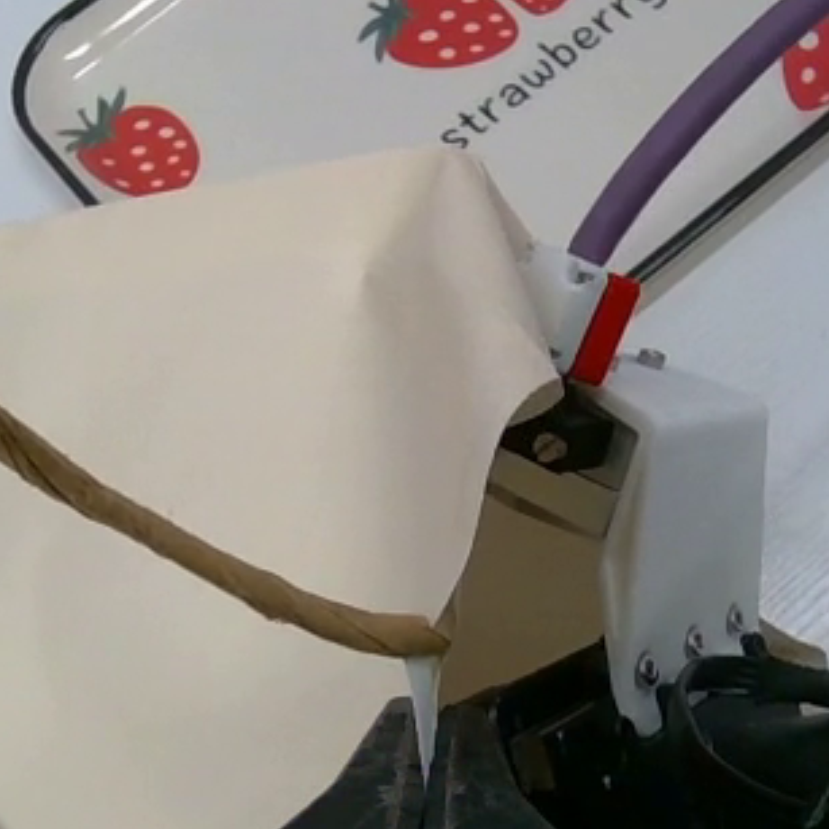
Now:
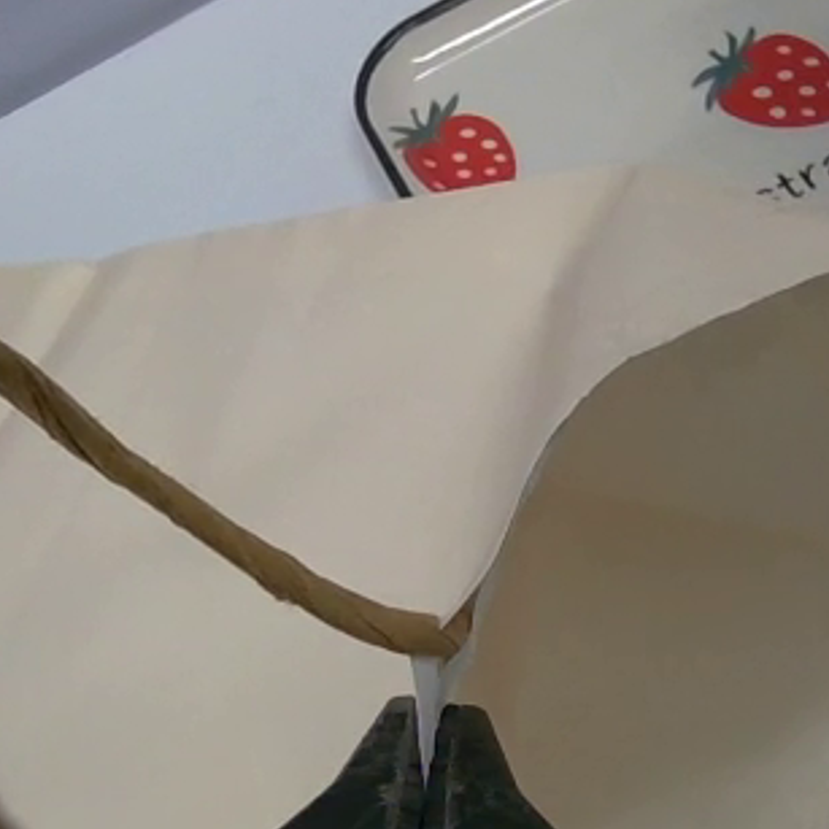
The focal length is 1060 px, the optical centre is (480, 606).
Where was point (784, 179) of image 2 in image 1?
[466, 117]
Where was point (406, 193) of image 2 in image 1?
[89, 197]
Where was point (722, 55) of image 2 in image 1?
[382, 5]
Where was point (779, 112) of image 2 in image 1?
[448, 52]
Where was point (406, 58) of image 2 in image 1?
[59, 55]
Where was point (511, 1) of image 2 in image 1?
out of view
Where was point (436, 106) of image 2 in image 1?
[103, 103]
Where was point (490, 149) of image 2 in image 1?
[168, 138]
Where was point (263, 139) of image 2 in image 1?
out of view
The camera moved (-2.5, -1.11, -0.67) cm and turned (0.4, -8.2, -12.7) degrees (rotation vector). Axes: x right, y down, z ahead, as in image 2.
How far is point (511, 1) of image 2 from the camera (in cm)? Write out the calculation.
Same point in image 1: out of view, so can't triangulate
Depth by eye ≈ 46.3 cm
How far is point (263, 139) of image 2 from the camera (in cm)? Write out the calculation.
Same point in image 1: out of view, so can't triangulate
Depth by eye ≈ 47.4 cm
